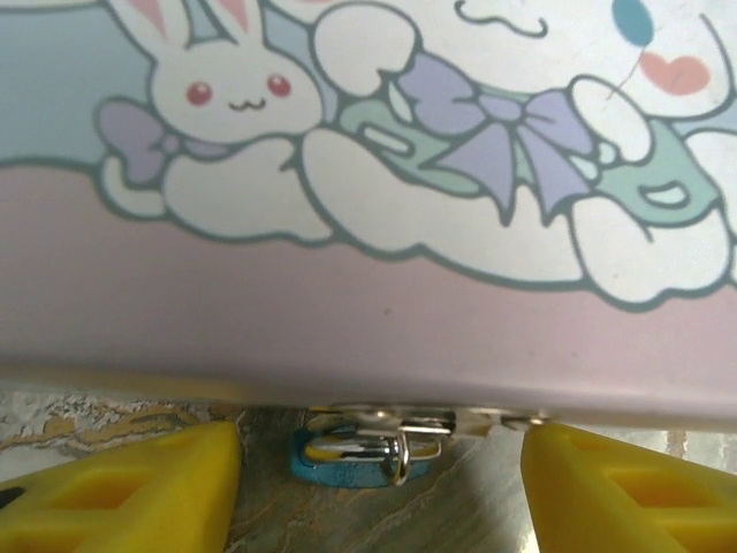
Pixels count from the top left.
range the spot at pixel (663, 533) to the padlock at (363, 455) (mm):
58
